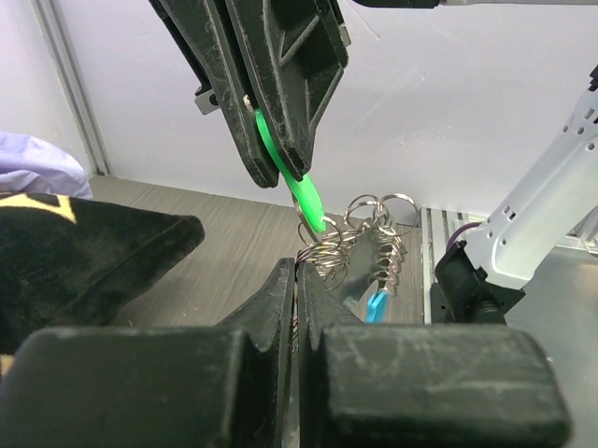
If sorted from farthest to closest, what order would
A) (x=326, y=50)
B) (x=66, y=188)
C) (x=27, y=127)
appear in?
(x=27, y=127) > (x=66, y=188) > (x=326, y=50)

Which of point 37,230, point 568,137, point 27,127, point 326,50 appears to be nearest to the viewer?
point 326,50

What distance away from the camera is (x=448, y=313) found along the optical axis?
1.488 ft

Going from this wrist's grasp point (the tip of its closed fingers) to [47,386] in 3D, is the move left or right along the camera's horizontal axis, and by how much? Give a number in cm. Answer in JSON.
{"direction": "left", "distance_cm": 2.0}

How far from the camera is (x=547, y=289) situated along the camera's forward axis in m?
0.570

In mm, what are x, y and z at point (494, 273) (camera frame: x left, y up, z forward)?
(-197, -48, 366)

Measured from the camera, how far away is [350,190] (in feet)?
2.469

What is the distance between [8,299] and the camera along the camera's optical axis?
328mm

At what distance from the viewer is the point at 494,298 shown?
1.268ft

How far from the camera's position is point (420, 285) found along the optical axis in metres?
0.575

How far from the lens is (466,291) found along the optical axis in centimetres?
38.9

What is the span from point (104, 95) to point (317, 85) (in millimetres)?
759

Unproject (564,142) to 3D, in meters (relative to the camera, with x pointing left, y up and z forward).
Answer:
(-0.231, 0.073, 0.315)

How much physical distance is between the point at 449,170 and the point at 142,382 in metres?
0.724

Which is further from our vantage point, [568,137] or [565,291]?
[565,291]

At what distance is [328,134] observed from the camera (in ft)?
2.275

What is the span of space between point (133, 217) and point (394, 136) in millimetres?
466

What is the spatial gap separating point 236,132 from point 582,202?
339mm

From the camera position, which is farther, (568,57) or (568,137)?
(568,57)

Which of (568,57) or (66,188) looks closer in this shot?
(66,188)

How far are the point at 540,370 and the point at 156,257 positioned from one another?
44.7 cm

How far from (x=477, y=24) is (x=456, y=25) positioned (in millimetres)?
30

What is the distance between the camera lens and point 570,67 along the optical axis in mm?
544

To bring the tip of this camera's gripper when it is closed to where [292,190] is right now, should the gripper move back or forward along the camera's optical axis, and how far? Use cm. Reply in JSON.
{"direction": "back", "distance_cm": 3.4}

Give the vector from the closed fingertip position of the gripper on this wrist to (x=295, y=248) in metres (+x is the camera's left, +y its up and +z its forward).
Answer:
(0.004, -0.023, 0.488)

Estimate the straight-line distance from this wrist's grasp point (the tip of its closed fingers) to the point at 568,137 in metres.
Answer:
0.302

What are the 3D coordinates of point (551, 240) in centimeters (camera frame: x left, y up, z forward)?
(-24.0, -1.4, 34.4)
